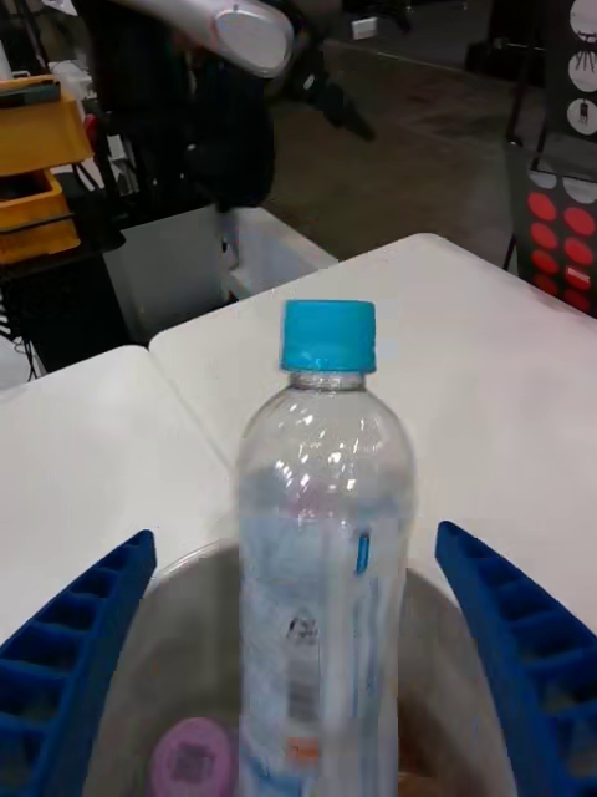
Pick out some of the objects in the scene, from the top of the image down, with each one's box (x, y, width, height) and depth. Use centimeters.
1. yellow storage bin: [0, 76, 92, 101], 92.0 cm
2. yellow storage bin: [0, 172, 80, 93], 88.9 cm
3. gray round bin: [85, 544, 431, 253], 26.8 cm

